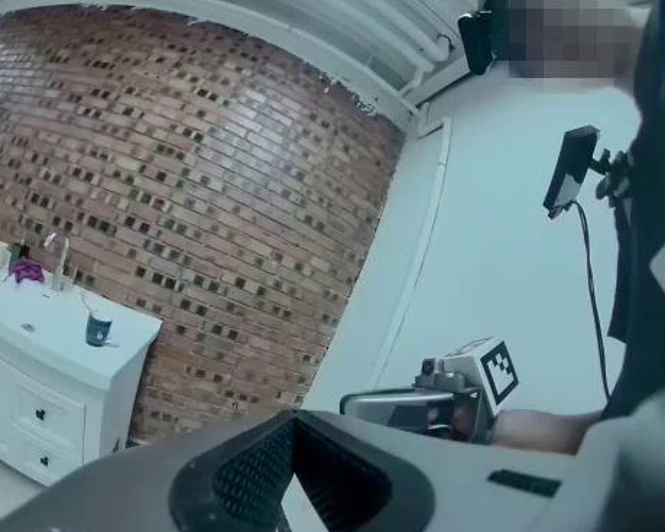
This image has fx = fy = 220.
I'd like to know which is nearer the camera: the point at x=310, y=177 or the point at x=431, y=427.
the point at x=431, y=427

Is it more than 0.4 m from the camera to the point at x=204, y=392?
yes

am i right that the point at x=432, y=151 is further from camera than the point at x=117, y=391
yes

